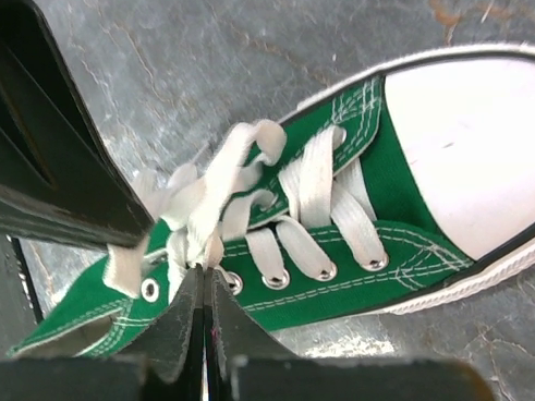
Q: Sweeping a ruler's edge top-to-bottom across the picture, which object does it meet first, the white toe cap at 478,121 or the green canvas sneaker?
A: The white toe cap.
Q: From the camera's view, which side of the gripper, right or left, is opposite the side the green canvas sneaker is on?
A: Left.
